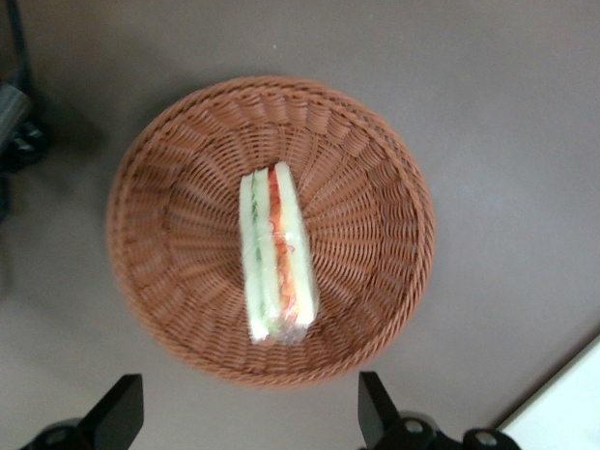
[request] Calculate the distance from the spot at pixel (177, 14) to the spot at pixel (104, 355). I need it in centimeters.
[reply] 36.5
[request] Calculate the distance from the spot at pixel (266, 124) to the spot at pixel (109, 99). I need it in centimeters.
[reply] 15.1
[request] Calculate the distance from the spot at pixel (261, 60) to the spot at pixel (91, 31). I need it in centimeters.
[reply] 15.5
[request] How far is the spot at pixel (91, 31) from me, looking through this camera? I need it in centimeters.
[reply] 34.2
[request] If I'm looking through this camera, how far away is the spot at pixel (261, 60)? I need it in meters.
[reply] 0.348
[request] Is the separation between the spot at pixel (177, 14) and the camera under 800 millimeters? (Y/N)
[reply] Y.
